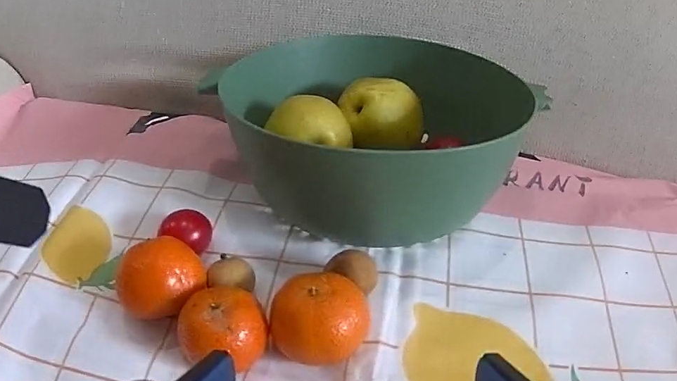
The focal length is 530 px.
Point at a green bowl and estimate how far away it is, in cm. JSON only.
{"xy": [379, 179], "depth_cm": 25.2}
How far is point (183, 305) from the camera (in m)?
0.25
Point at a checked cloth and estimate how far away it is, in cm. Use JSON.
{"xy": [646, 325], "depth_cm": 27.8}
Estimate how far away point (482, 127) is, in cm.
36.6
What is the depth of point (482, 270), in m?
0.31
